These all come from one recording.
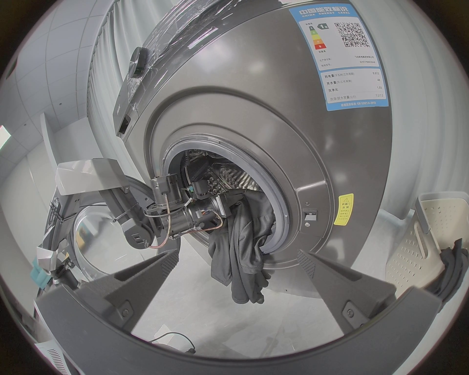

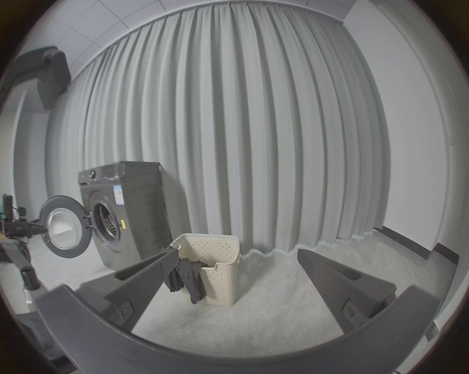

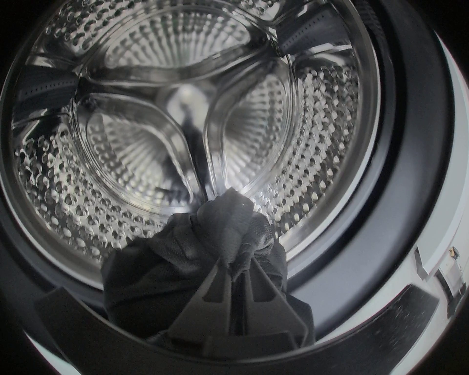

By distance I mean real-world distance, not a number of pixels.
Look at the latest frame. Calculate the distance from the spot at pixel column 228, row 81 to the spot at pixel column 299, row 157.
8.3 inches
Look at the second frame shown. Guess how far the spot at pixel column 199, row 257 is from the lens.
31.0 inches
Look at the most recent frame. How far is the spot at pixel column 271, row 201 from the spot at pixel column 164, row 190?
9.8 inches
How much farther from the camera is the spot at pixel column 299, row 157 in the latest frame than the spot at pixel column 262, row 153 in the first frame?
3.9 inches
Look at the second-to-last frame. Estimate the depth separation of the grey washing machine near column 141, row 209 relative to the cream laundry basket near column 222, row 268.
7.4 inches
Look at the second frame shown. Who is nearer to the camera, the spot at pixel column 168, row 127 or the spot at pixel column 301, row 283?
the spot at pixel column 301, row 283
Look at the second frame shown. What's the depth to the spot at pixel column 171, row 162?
38.1 inches
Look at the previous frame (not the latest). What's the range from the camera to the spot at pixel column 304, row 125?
33.3 inches
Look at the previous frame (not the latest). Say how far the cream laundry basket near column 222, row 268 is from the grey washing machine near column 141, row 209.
24.3 inches
